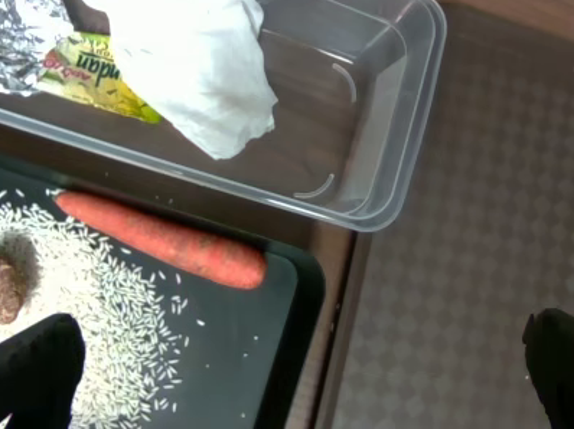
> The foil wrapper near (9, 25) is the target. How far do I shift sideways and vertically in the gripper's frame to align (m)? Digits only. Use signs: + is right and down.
-0.180, -0.028
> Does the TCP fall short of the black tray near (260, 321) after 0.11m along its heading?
yes
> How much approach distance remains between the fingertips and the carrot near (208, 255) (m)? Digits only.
0.161
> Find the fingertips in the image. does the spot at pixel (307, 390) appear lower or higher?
lower
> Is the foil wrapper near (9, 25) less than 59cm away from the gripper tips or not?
yes
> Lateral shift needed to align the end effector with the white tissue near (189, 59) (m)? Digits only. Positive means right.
-0.072
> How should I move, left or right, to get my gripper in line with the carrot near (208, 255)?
left
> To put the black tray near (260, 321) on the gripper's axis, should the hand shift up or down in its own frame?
down
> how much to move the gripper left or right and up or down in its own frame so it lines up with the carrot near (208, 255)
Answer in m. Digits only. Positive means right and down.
-0.059, 0.099
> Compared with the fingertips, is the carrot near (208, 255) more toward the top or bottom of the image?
top
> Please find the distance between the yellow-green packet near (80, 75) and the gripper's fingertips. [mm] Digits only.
258
